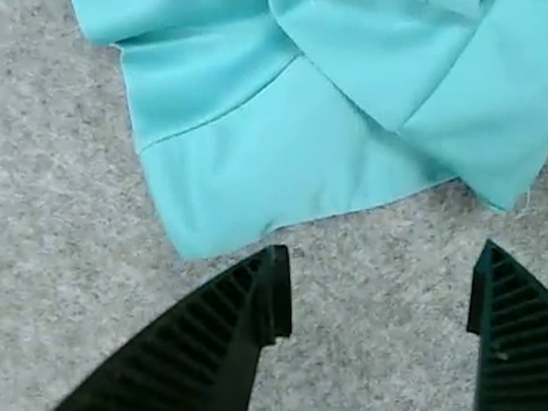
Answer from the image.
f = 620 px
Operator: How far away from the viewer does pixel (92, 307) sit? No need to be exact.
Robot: It's roughly 10 in from the lens.
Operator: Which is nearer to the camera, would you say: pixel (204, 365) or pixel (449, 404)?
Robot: Pixel (204, 365) is nearer.
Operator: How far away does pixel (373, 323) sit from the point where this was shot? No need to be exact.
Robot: The camera is 9 in from pixel (373, 323).
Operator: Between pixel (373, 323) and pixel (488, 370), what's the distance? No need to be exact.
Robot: Just about 5 in.
